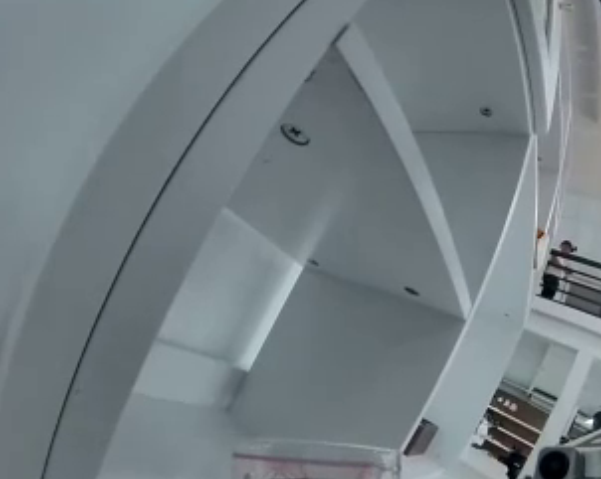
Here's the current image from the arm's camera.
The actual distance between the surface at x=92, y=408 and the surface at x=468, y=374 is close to 1006 mm.
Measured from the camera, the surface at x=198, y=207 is 71 mm away.
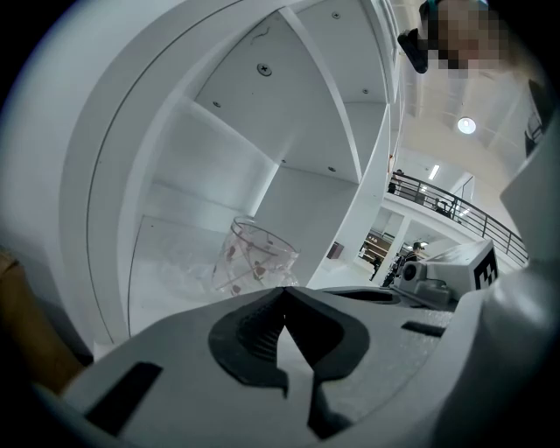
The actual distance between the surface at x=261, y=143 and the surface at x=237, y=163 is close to 78 mm.
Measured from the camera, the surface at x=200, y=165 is 242 mm away.
